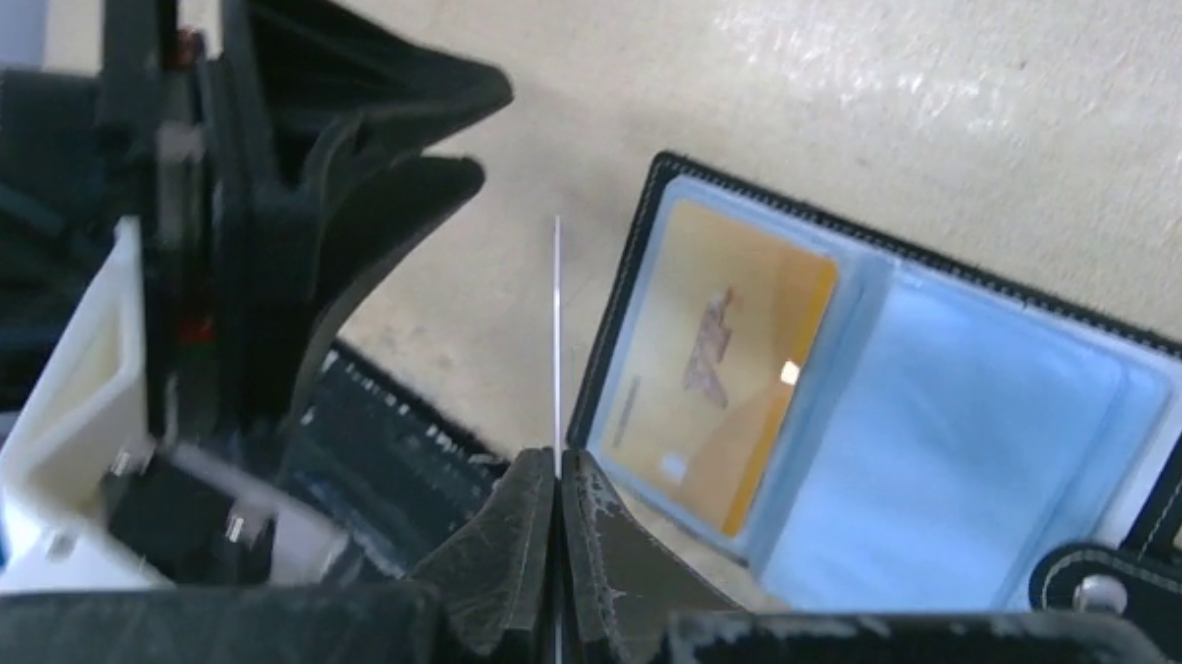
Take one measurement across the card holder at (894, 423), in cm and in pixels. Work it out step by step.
Actual size ≈ 15.4 cm
Opposite edges: (603, 330), (1171, 543)
Size in the image = √((1171 − 603)² + (543 − 330)²) = 607 px
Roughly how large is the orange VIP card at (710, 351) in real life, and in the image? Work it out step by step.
Actual size ≈ 8.5 cm
Opposite edges: (657, 492), (758, 228)
Size in the image = √((758 − 657)² + (492 − 228)²) = 283 px
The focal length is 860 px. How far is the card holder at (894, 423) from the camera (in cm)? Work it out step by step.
Depth = focal length × actual size / size in the image = 860 × 15.4 / 607 = 21.8 cm
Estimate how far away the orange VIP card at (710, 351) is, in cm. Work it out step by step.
Depth = focal length × actual size / size in the image = 860 × 8.5 / 283 = 25.8 cm
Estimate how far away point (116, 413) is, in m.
0.125
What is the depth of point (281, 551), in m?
0.122
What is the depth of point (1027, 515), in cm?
19.4
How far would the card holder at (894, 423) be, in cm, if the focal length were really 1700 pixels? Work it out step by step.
Depth = focal length × actual size / size in the image = 1700 × 15.4 / 607 = 43.1 cm
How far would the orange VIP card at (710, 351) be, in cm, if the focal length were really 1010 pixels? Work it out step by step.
Depth = focal length × actual size / size in the image = 1010 × 8.5 / 283 = 30.3 cm
